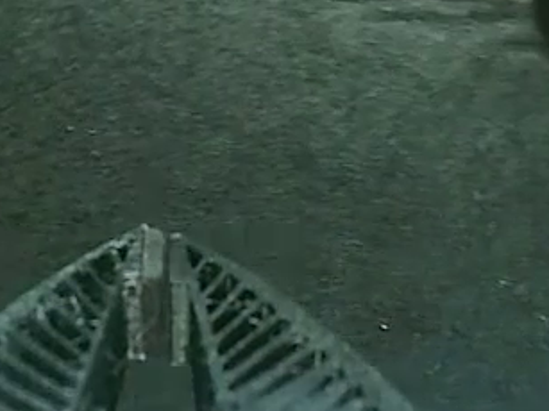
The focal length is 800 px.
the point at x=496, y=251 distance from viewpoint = 24.6 centimetres
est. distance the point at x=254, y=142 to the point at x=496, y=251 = 7.8 centimetres
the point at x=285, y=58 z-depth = 23.6 centimetres
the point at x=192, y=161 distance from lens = 23.5 centimetres
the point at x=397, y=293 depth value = 24.4 centimetres
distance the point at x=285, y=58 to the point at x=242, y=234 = 5.4 centimetres
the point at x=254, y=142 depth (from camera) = 23.6 centimetres
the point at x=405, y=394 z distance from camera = 24.6 centimetres
